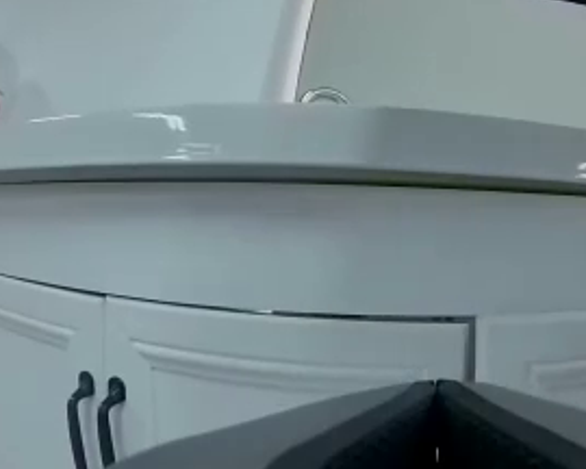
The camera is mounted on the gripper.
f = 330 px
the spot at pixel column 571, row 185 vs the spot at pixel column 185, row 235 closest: spot at pixel column 571, row 185
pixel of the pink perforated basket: Not found.
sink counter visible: YES.
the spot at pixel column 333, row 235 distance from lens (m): 0.226
